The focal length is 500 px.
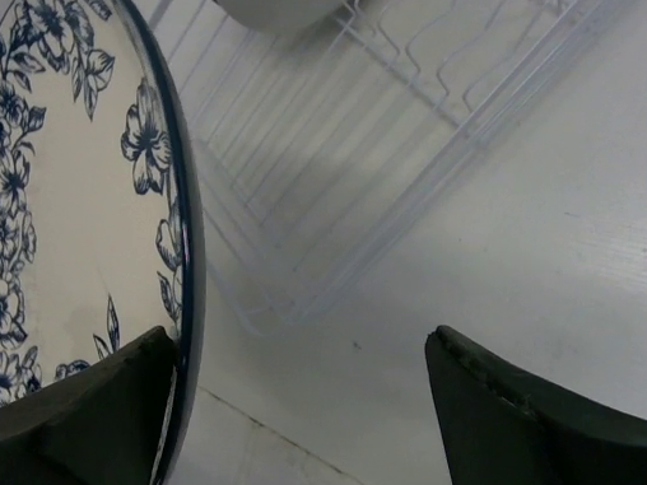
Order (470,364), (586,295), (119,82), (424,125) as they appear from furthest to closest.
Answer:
(424,125) → (586,295) → (119,82) → (470,364)

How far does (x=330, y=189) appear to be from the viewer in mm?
475

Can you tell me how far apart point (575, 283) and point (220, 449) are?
1.251 feet

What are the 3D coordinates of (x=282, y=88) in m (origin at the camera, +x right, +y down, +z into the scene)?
(-0.043, -0.157, 0.514)

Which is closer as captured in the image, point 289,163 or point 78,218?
point 78,218

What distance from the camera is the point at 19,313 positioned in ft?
0.697

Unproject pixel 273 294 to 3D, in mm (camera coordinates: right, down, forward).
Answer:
(-51, 53, 501)

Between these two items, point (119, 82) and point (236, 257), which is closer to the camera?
point (119, 82)

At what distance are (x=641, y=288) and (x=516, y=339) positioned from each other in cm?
8.8

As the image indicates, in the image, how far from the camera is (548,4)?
38.7 cm

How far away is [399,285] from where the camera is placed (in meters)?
0.433

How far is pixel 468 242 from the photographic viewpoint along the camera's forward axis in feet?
1.327

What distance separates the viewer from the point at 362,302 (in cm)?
44.9

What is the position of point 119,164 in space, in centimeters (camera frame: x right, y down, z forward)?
(-6.5, -2.4, 15.6)

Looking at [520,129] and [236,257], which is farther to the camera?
[236,257]

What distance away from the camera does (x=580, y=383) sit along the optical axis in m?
0.351

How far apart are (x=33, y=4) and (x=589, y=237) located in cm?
35.4

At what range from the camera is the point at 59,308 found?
19.5 cm

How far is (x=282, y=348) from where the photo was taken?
49.1cm

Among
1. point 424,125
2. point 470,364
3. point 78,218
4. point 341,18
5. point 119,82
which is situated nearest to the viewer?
point 470,364

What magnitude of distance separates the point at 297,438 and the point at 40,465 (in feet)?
1.423

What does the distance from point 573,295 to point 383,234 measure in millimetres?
157

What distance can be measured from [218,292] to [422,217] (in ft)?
0.786
